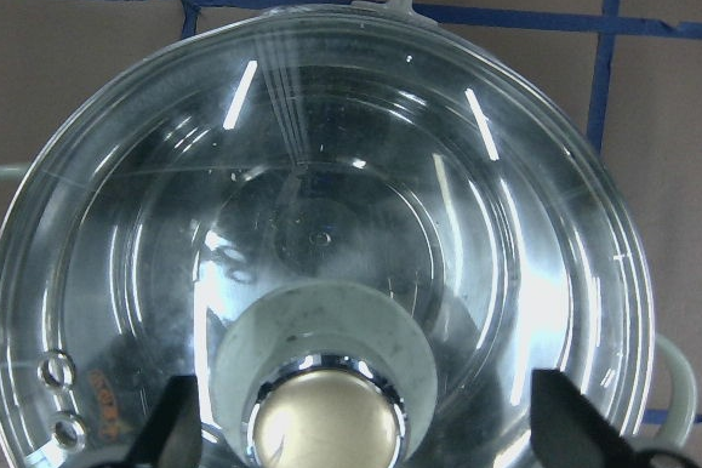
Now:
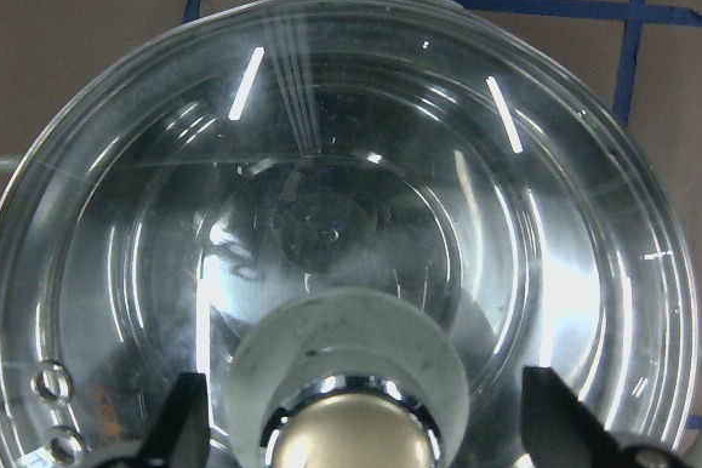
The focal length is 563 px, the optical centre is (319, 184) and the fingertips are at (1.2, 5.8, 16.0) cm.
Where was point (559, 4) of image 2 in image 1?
[536, 18]
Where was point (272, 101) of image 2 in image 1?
[263, 111]
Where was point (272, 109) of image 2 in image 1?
[263, 119]
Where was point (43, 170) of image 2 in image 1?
[47, 179]
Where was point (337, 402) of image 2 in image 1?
[313, 378]
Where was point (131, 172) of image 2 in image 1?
[131, 179]
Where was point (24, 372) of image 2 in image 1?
[32, 369]
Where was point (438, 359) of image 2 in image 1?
[407, 343]
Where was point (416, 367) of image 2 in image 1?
[388, 351]
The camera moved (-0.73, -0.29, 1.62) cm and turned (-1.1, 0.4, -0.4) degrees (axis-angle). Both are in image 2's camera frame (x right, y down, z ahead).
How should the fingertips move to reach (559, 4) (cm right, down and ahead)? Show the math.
In image 1: (536, 18)
Lens distortion: small
With the camera's turn undone = (536, 18) rotated by (1.1, -0.4, 0.4) degrees = (534, 8)
Shift in x = 534 - 559 = -25 px
Pixels from centre = 534 - 319 = 215 px
Depth = (focal length * move right - pixels from centre * move ahead) / shift = (563 * (-0.73) - 215 * 1.62) / (-25) = (-410.99 - 348.3) / (-25) = -759.29 / (-25) = 30.4 cm
Right of the camera = (x - centre x) * depth / focal length = (559 - 319) * 30.4 / 563 = 13.0 cm
Down from the camera = (y - centre y) * depth / focal length = (4 - 184) * 30.4 / 563 = -9.7 cm
From the fingertips = (right, down, depth) - fingertips = (13.0, -9.7, 30.4) - (1.2, 5.8, 16.0) = (11.8, -15.5, 14.4) cm
If I closed now, would that point be between the fingertips? no
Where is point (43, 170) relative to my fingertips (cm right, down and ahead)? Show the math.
In image 1: (47, 179)
Lens distortion: small
With the camera's turn undone = (47, 179) rotated by (1.1, -0.4, 0.4) degrees = (42, 166)
Shift in y = 166 - 170 = -4 px, too small to triangulate
Estimated depth ≈ 17.2 cm
Right of the camera = (x - centre x) * depth / focal length = (43 - 319) * 17.2 / 563 = -8.4 cm
Down from the camera = (y - centre y) * depth / focal length = (170 - 184) * 17.2 / 563 = -0.4 cm
From the fingertips = (right, down, depth) - fingertips = (-8.4, -0.4, 17.2) - (1.2, 5.8, 16.0) = (-9.6, -6.2, 1.2) cm
If I closed now, would that point be between the fingertips? no
